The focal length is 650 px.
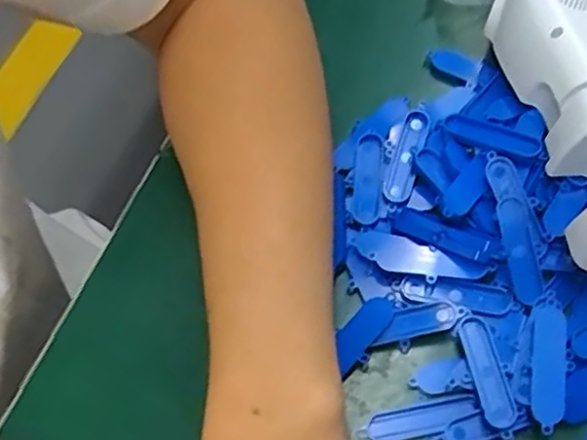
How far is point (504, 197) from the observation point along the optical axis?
1.000ft

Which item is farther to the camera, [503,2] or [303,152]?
[503,2]

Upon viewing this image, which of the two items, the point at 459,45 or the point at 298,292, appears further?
the point at 459,45

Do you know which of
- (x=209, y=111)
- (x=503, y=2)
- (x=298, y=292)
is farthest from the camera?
(x=503, y=2)

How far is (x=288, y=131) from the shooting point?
0.287 m

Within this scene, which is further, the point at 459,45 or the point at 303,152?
the point at 459,45

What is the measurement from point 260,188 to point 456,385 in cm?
12.2

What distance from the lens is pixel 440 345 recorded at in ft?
0.994

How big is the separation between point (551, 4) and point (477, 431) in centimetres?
20.4

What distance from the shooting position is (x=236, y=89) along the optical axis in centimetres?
29.1

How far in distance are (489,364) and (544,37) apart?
15.7 centimetres

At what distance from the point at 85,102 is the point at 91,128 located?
0.024 meters

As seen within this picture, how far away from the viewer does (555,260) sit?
293mm

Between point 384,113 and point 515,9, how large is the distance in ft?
0.278

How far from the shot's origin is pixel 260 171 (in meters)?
0.284

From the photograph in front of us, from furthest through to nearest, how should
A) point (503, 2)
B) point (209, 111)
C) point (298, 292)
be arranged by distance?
point (503, 2) → point (209, 111) → point (298, 292)

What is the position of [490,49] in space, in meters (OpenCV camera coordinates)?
(0.106, -0.091, 0.342)

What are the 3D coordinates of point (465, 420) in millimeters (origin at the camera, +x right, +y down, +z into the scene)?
(76, 88, 270)

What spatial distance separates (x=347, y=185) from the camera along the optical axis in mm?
339

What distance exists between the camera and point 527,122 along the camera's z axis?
12.63 inches

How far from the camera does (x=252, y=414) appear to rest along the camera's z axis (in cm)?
23.4

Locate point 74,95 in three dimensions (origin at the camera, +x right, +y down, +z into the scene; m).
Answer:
(-0.204, -0.116, 0.680)

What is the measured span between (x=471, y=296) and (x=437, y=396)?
0.051 metres
